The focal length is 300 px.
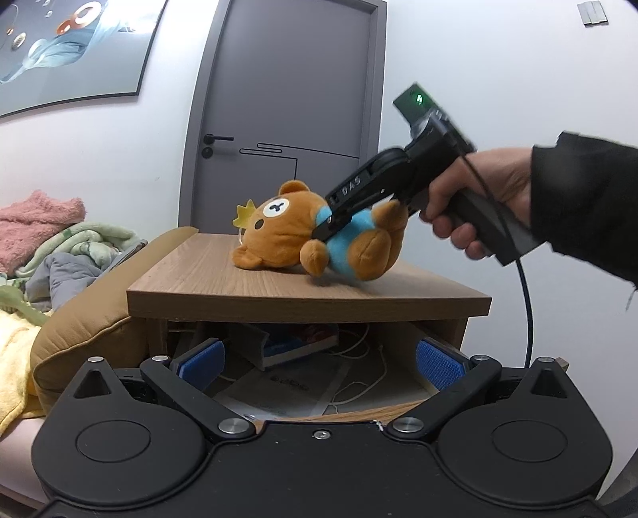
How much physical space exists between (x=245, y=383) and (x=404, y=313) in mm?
213

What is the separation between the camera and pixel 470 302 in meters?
0.319

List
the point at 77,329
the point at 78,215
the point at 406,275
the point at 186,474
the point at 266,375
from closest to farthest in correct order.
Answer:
the point at 186,474
the point at 77,329
the point at 266,375
the point at 406,275
the point at 78,215

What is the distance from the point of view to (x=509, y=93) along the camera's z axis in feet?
2.130

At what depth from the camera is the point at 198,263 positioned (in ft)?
1.122

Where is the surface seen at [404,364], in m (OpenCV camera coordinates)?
(0.122, 0.149, 0.425)

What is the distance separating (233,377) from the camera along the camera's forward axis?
1.158ft

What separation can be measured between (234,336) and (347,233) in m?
0.239

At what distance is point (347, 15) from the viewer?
1.246 m

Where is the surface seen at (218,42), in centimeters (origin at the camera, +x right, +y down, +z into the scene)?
(-51.1, -109.3, 107.8)

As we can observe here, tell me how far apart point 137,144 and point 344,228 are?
125.4 cm

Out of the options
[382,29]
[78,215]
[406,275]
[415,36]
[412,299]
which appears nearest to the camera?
[412,299]

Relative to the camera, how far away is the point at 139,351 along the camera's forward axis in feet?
0.796

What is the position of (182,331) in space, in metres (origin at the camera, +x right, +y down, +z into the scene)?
(-0.153, 0.070, 0.293)

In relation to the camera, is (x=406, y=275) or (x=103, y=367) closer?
(x=103, y=367)

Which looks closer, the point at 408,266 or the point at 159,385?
the point at 159,385

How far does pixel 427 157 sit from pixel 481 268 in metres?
0.725

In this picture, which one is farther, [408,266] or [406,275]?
[408,266]

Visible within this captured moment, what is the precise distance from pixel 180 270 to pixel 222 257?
0.320 feet

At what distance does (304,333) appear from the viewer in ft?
1.352

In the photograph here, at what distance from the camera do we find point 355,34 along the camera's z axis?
129.7 cm

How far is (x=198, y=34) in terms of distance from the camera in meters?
1.004

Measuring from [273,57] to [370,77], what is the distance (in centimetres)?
52.6
